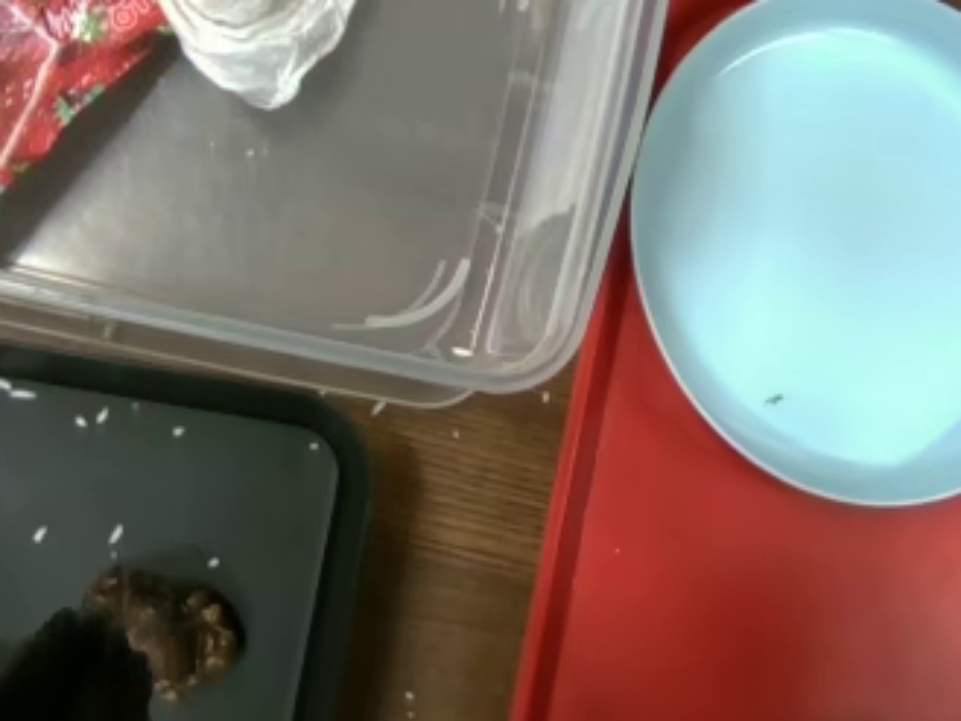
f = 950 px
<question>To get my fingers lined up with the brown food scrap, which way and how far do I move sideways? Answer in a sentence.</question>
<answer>The arm's lateral step to align the jaws with the brown food scrap is 11.8 cm to the left.</answer>
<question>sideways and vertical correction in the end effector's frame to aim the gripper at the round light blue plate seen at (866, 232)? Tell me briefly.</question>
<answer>Shift 9.9 cm to the right and 5.1 cm down.</answer>
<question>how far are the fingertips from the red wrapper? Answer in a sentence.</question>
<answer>The distance from the fingertips to the red wrapper is 26.5 cm.</answer>
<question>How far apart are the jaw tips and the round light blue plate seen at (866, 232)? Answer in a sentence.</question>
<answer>The gap between the jaw tips and the round light blue plate is about 28.1 cm.</answer>
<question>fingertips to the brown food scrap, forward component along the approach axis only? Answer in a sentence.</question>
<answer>For the fingertips to be even with the brown food scrap, the arm must advance 13.1 cm.</answer>
